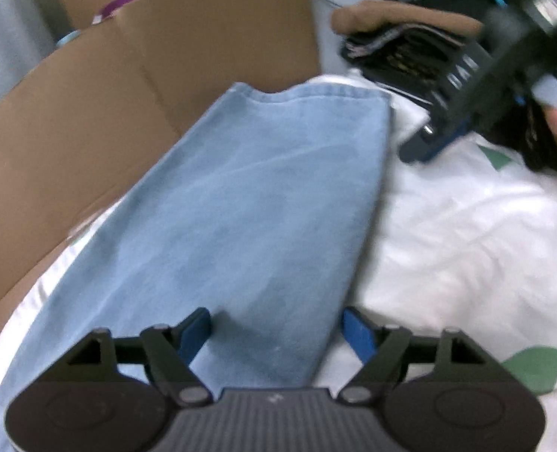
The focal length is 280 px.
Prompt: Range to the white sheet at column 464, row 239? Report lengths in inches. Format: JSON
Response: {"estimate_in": 6.1}

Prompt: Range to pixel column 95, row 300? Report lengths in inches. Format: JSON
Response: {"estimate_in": 7.5}

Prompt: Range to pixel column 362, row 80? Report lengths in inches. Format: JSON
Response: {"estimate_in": 12.8}

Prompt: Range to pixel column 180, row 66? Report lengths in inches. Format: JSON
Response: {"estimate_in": 11.4}

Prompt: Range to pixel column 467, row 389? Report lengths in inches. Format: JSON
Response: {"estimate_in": 1.9}

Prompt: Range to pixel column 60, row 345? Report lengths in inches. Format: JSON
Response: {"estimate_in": 6.5}

